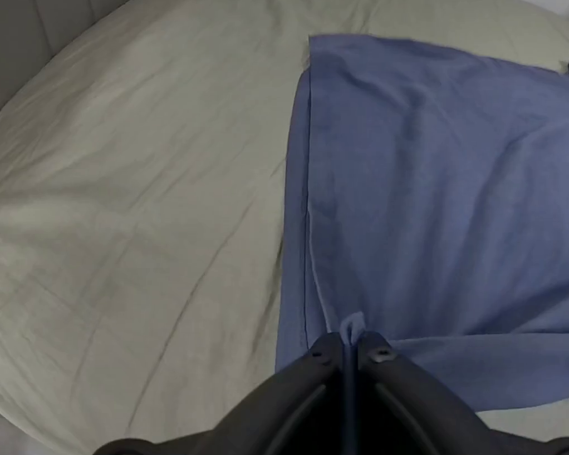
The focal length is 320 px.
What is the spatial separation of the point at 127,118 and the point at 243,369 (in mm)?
282

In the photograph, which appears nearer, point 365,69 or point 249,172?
point 249,172

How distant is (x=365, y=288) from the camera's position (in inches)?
7.53

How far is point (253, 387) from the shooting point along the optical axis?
0.170 m

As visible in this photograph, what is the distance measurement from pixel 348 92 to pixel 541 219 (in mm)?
227

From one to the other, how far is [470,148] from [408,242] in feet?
0.420

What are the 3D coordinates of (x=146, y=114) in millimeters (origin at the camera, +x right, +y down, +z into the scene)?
(-153, -117, 312)

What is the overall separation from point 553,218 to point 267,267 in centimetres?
24.5

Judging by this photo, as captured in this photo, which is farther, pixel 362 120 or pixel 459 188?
pixel 362 120

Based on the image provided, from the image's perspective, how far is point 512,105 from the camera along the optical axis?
0.285 metres

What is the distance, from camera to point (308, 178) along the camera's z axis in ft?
0.803

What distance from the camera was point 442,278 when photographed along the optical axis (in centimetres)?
18.9

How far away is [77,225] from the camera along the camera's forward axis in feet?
0.786

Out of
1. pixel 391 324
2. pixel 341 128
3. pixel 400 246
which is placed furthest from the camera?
pixel 341 128

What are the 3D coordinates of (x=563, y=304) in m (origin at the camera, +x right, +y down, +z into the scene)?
(0.193, 0.060, 0.159)

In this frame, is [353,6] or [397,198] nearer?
[397,198]

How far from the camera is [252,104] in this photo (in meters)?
0.307

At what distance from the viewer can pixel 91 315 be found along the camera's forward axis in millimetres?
198

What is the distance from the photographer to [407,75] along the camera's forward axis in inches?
12.37

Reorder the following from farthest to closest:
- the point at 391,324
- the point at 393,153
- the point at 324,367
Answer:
1. the point at 393,153
2. the point at 391,324
3. the point at 324,367

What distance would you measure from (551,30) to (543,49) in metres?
0.238

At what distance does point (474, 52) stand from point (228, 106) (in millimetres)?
384

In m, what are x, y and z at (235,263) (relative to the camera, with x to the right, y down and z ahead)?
(-0.034, 0.025, 0.214)
